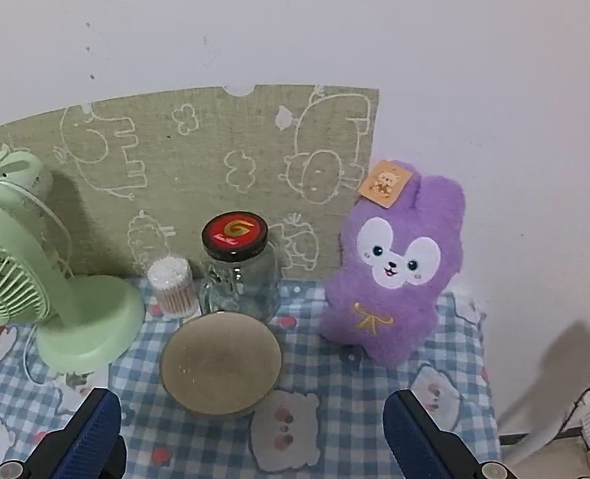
Quick one: how much further out is point column 354, row 299 than point column 412, row 416?
(A) 12 inches
(B) 22 inches
(A)
Looking at this photo, is point column 433, row 56 or point column 405, row 151 farther from where the picture was taken?
(A) point column 433, row 56
(B) point column 405, row 151
(B)
What's the depth to point column 155, row 126?
(A) 31 inches
(B) 15 inches
(B)
20 inches — is point column 332, row 99 closer than that to the camera?
(A) Yes
(B) No
(A)
Point column 140, row 77 is how far from the camera?
(A) 24 inches
(B) 14 inches
(B)
